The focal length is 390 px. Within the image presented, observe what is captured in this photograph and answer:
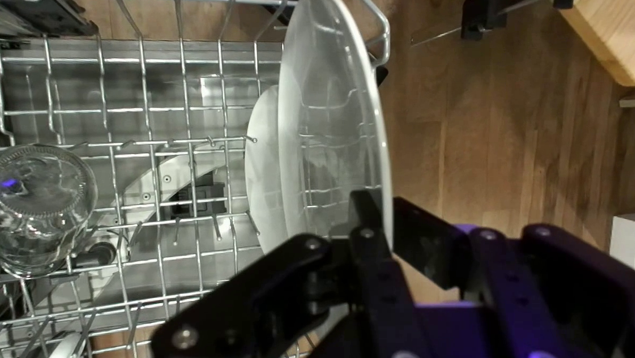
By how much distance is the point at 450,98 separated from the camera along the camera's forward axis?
1197mm

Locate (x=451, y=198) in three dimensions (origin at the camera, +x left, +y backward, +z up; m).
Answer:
(-0.428, -1.256, -0.062)

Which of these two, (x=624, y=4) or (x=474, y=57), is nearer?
(x=624, y=4)

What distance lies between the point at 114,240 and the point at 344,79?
38.3 cm

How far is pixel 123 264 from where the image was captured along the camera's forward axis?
1.367 feet

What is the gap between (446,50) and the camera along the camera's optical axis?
116.7cm

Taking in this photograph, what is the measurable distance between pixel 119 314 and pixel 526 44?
1.31m

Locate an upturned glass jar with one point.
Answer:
(33, 207)

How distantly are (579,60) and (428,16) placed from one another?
22.41 inches

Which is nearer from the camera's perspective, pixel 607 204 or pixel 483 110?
pixel 483 110

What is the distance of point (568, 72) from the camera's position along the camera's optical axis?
4.233ft

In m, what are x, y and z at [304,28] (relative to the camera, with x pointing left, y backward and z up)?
(0.007, -0.210, 0.081)

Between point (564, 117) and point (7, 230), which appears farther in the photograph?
point (564, 117)

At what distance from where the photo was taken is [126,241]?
456 mm

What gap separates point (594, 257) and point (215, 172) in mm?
423

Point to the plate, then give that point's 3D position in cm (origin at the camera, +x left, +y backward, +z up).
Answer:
[331, 121], at (-0.7, -20.8, 3.1)

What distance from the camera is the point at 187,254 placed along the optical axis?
0.44 meters

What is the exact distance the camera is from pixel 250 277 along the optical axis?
0.339 ft

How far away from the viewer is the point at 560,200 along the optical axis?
54.08 inches
